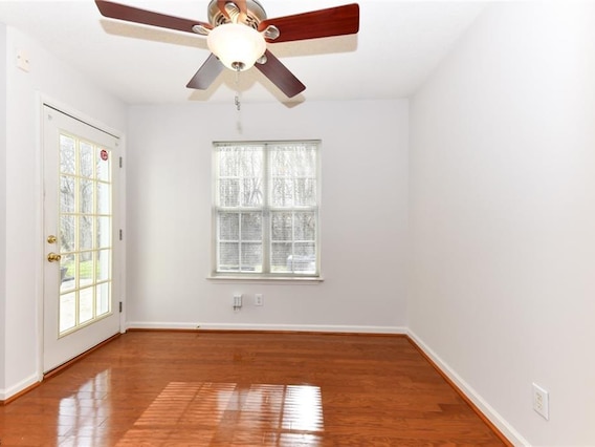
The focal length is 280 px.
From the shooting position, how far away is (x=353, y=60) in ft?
7.75

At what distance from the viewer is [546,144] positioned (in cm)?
137

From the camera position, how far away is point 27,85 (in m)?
2.02

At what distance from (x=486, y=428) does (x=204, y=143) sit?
339 centimetres

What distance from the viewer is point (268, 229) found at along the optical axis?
323cm

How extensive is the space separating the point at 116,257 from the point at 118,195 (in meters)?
0.68

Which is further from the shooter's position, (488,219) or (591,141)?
(488,219)

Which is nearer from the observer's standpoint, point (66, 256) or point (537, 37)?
point (537, 37)

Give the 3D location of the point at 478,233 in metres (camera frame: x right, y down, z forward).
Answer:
(1.19, 0.07, 1.90)

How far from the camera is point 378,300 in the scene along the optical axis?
3.14 m

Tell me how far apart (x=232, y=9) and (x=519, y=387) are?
7.81ft

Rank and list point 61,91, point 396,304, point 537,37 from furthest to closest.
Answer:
point 396,304 > point 61,91 > point 537,37

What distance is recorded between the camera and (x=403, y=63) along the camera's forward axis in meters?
2.42

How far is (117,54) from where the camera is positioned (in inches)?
89.0

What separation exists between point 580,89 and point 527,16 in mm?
587

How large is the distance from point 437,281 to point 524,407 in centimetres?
107

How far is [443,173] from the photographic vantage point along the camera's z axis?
238cm

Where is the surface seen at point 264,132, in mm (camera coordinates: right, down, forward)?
(-375, -1019, 3176)

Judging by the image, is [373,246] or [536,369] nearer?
[536,369]

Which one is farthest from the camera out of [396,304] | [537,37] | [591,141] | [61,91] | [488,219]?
[396,304]

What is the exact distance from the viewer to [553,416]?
52.7 inches

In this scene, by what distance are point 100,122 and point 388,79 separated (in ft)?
9.27

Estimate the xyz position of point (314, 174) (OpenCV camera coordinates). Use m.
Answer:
(0.19, -0.55, 3.23)
